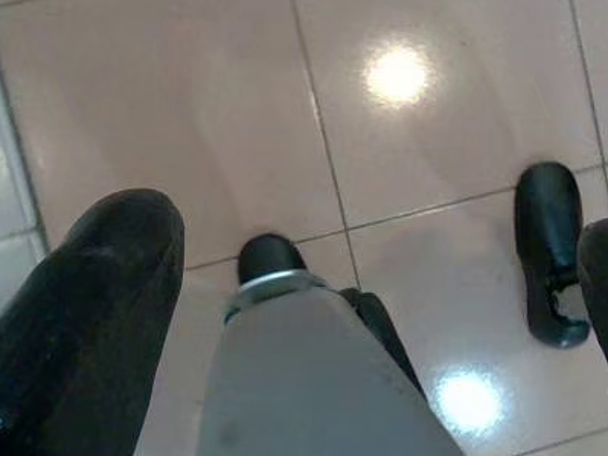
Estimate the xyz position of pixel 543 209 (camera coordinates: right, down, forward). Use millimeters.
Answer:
(240, -18, 606)

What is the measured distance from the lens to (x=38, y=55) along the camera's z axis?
59.3 cm

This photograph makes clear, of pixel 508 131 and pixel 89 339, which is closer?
pixel 89 339

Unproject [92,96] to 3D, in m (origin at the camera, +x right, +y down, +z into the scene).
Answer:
(-0.202, -0.126, 0.598)

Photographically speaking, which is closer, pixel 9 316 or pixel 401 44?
pixel 9 316

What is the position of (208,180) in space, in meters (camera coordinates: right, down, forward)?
(-0.093, -0.047, 0.615)

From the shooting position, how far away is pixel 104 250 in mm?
79

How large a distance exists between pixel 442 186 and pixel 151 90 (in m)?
0.302

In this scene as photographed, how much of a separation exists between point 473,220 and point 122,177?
0.351m

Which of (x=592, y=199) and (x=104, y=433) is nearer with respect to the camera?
(x=104, y=433)

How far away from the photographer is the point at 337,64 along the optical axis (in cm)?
60.3

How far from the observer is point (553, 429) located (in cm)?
65.8

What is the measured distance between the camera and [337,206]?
62.1 cm

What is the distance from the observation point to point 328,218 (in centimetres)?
62.2

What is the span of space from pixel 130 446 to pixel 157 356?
1.4 cm

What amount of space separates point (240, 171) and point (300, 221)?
78 millimetres

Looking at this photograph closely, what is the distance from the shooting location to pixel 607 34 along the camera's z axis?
1.973ft

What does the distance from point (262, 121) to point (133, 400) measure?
54.1cm

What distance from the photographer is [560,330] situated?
0.620 metres

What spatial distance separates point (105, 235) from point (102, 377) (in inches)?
0.81

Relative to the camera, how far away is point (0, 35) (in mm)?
589
